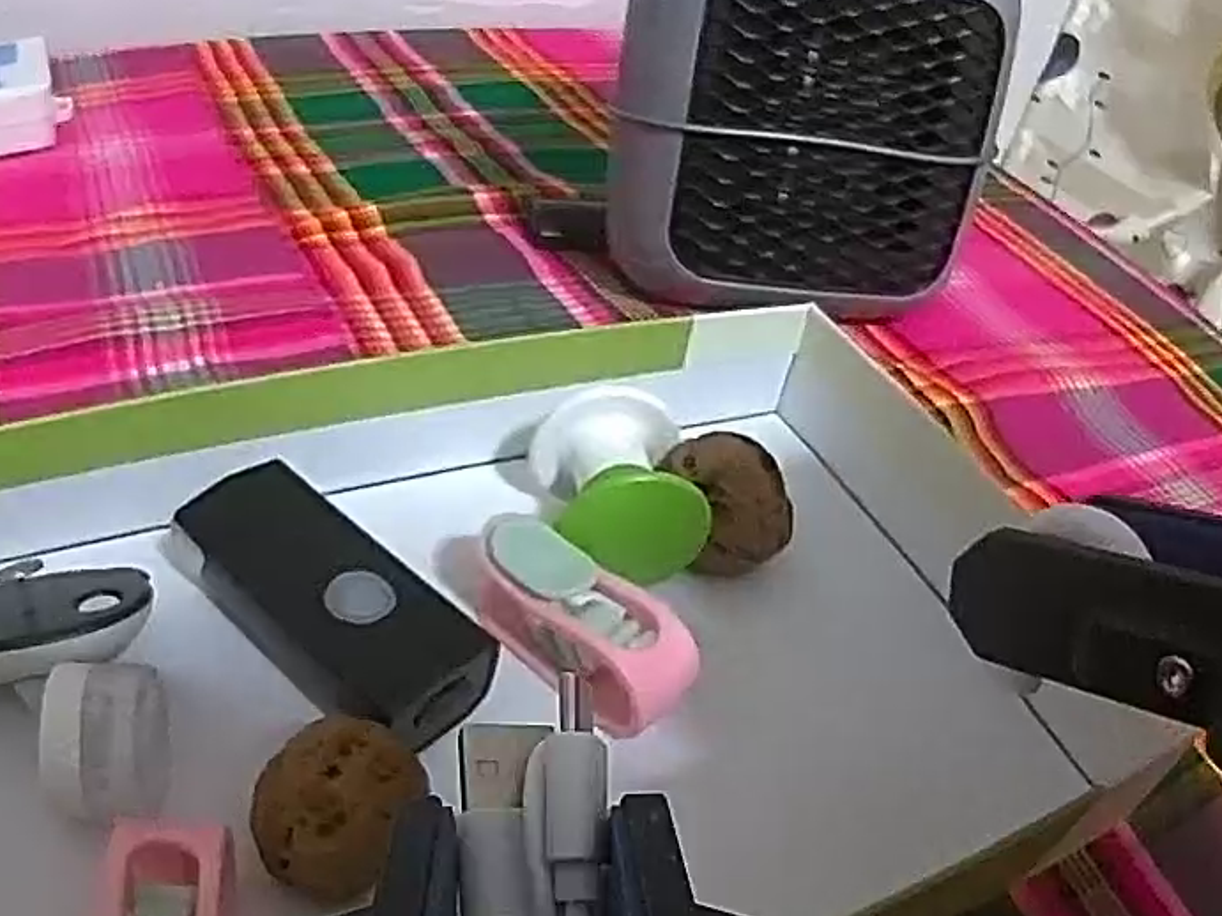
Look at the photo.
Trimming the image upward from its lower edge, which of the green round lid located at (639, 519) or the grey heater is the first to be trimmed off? the green round lid
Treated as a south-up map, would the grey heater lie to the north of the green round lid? no
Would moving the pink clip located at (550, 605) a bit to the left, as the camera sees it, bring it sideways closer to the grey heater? no
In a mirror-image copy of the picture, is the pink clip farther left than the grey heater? no
